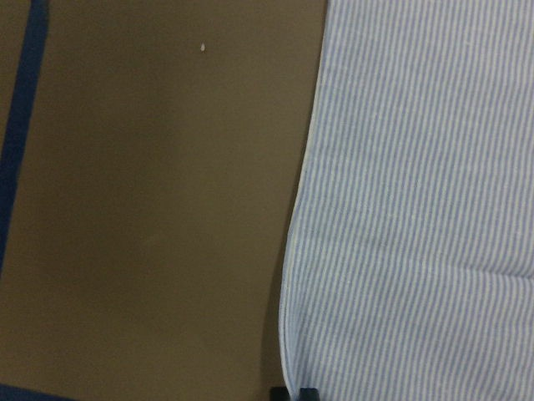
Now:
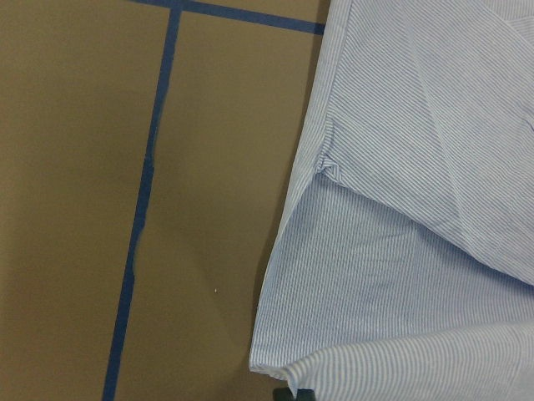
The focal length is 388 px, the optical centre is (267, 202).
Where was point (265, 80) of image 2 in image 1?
out of view
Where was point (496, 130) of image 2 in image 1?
out of view
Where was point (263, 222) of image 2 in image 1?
out of view
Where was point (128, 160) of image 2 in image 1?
out of view
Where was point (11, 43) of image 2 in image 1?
out of view
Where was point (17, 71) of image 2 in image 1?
out of view
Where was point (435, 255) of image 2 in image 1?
out of view
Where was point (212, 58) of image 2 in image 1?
out of view
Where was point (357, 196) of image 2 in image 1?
out of view
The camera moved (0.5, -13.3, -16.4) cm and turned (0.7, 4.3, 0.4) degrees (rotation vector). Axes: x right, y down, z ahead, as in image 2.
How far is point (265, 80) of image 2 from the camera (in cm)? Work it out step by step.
Same point in image 1: out of view, so can't triangulate
Estimated depth ≈ 33.7 cm
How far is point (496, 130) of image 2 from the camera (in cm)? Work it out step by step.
Same point in image 1: out of view, so can't triangulate
Estimated depth ≈ 33.7 cm
